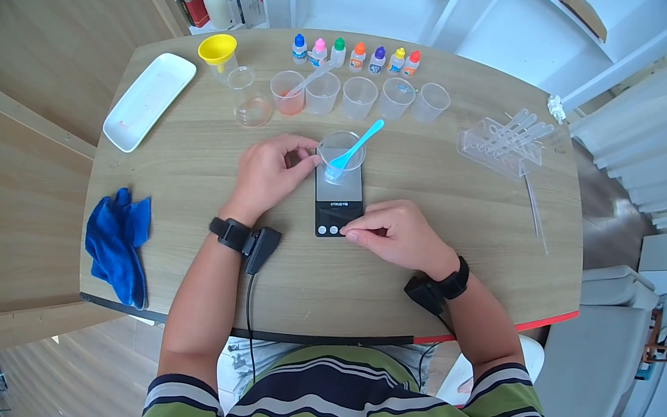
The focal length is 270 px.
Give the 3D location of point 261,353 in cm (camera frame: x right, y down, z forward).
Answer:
(-14.6, 29.2, 47.4)

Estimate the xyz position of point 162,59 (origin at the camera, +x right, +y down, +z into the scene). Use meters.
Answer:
(-0.352, -0.321, 0.414)

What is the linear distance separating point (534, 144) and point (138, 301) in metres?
0.735

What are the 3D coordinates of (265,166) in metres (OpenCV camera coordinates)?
(-0.088, -0.055, 0.340)

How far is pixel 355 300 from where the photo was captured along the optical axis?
1.295 feet

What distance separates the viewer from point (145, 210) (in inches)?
14.80

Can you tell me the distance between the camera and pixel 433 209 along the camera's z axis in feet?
1.402

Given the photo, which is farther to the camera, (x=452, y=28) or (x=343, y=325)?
(x=452, y=28)

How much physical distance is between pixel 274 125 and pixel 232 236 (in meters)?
0.202

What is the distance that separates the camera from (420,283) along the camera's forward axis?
14.31 inches

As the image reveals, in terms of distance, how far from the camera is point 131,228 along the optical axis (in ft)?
1.181

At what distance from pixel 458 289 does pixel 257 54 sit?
1.817 feet

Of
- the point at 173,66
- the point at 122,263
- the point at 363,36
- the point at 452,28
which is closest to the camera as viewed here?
the point at 122,263

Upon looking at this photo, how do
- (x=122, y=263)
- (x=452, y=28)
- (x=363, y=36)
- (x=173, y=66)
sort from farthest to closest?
1. (x=452, y=28)
2. (x=363, y=36)
3. (x=173, y=66)
4. (x=122, y=263)

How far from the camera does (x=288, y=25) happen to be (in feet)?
3.546

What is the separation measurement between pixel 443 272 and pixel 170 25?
1112 mm

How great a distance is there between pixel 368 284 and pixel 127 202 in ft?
1.429

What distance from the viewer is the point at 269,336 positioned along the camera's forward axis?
14.75 inches

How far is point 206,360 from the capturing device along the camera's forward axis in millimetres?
293

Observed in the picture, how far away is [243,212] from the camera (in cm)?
33.9

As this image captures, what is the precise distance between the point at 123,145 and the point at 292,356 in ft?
1.700

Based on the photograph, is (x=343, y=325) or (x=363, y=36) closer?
(x=343, y=325)

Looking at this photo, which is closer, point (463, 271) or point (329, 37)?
point (463, 271)
